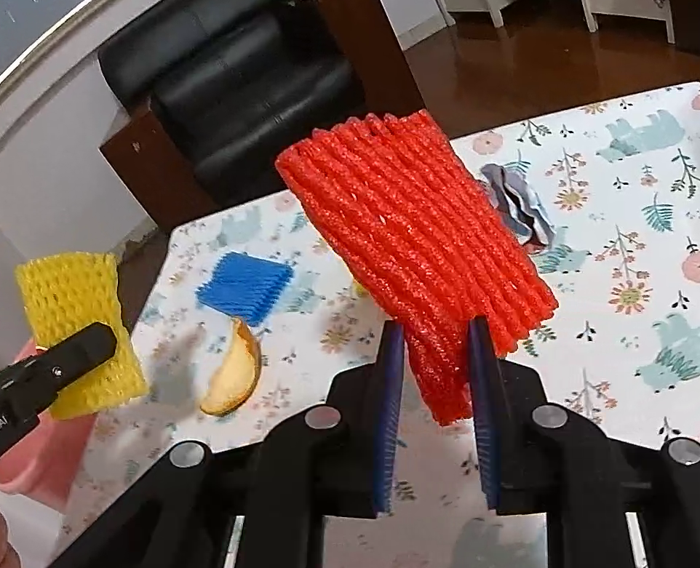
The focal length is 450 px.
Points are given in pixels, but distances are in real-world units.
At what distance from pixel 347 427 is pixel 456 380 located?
4.9cm

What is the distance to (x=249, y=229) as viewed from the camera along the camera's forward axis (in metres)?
0.409

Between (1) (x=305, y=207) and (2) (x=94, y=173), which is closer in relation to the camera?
(1) (x=305, y=207)

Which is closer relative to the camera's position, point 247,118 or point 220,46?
point 247,118

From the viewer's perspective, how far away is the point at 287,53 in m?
1.473

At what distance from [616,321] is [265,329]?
0.744ft

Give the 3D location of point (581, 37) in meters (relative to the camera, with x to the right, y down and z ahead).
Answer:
(0.847, -0.919, 1.332)

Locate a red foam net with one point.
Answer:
[418,240]

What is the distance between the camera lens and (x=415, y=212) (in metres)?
0.125

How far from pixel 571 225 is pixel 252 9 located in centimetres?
163.5

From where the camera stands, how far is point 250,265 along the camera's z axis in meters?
0.360

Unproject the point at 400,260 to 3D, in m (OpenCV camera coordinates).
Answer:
(0.014, -0.006, 0.122)

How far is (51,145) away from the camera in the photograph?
1531mm

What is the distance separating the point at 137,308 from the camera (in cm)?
155.1

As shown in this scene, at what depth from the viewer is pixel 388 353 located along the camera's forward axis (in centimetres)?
10.6

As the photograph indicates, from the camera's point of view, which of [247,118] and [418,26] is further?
[418,26]

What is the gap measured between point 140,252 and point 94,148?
499 millimetres

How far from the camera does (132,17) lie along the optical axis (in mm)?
1397
